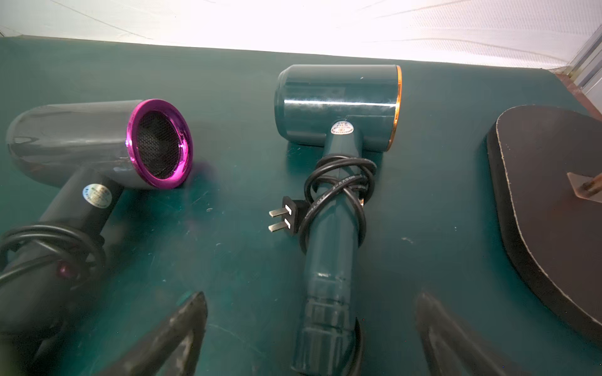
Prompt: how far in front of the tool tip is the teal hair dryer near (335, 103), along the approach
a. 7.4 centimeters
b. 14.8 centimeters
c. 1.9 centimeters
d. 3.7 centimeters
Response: b. 14.8 centimeters

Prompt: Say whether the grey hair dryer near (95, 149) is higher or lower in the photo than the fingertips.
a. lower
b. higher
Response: b. higher

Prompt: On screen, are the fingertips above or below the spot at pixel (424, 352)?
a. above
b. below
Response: a. above

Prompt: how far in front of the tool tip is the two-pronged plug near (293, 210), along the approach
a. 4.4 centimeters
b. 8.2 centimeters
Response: b. 8.2 centimeters

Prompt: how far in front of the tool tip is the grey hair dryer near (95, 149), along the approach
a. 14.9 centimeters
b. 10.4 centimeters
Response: b. 10.4 centimeters

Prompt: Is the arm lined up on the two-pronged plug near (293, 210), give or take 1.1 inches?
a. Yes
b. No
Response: a. Yes

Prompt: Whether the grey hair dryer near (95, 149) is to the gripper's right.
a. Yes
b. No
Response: b. No

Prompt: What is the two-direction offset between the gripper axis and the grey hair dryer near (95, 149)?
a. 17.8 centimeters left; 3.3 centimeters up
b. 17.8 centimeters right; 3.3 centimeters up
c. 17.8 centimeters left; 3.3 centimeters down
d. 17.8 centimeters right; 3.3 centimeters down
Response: a. 17.8 centimeters left; 3.3 centimeters up

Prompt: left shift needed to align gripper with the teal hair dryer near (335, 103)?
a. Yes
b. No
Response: b. No

